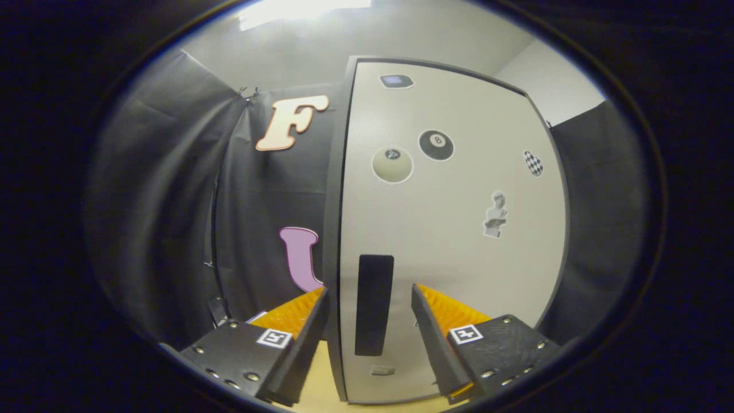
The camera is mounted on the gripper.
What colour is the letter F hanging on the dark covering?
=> Cream with an orange-brown edge
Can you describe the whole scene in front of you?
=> Your two gripper fingers, with orange parts and black-and-white markers, point towards a pale panel with a dark frame and a tall black strip. The panel has stickers on it, including a black eight ball and a chess piece. Dark sheeting hangs around it, with a cream letter F and a purple letter shape on the left.
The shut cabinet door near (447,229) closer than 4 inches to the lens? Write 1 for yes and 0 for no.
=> 0
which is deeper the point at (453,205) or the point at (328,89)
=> point at (328,89)
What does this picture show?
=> It shows a two-fingered gripper in front of a pale panel with a dark frame and several stickers on it, next to dark sheeting with letter shapes.
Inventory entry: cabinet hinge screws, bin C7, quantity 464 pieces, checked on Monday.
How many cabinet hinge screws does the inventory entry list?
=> The entry lists 464 pieces.
